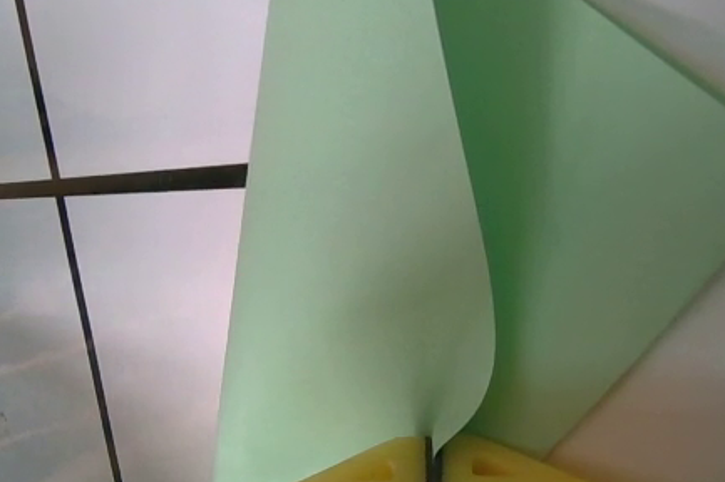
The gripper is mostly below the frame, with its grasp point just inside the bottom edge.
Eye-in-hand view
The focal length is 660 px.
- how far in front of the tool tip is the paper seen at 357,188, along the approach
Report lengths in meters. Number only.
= 0.011
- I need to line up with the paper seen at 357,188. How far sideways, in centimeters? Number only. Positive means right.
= -1.0
